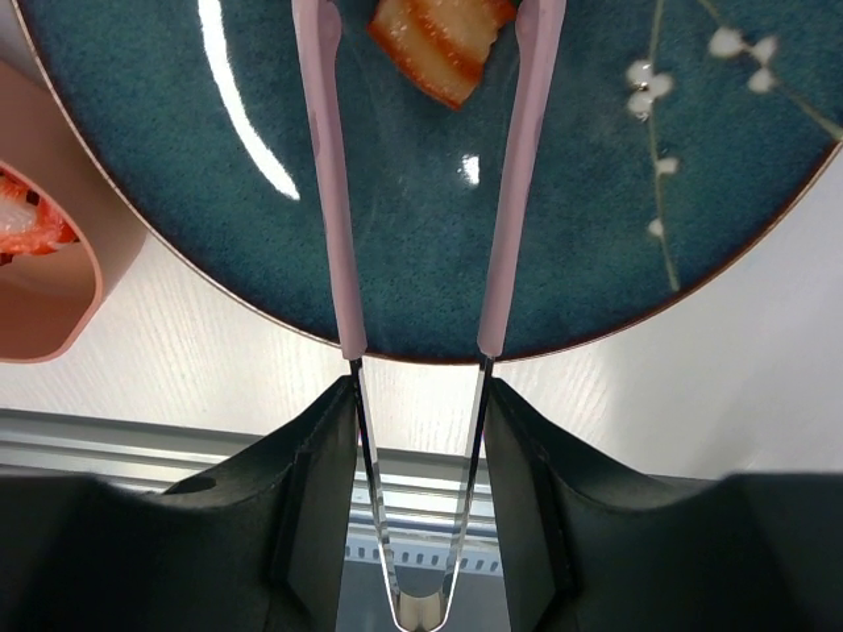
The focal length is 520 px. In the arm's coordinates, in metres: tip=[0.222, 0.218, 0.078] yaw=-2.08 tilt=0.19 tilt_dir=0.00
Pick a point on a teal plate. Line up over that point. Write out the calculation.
Teal plate: at (672, 158)
Going straight down, the gripper lands at: (435, 278)
Gap right in the picture ≈ 0.073 m
Gap up in the picture ≈ 0.048 m
Picture right, in the arm's axes = (cos(yaw), sin(yaw)) = (cos(-2.08), sin(-2.08)) = (-0.487, -0.873)
Picture up, in the arm's axes = (-sin(yaw), cos(yaw)) = (0.873, -0.487)
Move = gap right × picture right + gap up × picture up = 0.073 × (-0.487, -0.873) + 0.048 × (0.873, -0.487) = (0.006, -0.087) m
New position = tip + move = (0.222, 0.218) + (0.006, -0.087) = (0.228, 0.131) m
Distance to move = √(0.006² + (-0.087)²) = 0.087 m
Lined up to begin with (within 0.02 m)? 0.087 ≥ 0.02, so no
